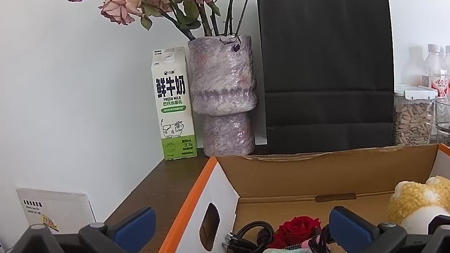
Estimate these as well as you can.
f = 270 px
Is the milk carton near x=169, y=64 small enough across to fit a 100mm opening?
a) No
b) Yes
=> b)
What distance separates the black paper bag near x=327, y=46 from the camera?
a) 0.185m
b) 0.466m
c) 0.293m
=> b)
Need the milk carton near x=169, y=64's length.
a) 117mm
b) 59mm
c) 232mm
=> c)
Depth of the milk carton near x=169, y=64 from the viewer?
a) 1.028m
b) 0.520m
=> b)
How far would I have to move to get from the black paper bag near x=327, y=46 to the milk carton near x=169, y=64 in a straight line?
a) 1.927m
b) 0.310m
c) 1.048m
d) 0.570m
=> b)
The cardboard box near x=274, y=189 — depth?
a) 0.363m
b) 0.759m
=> a)
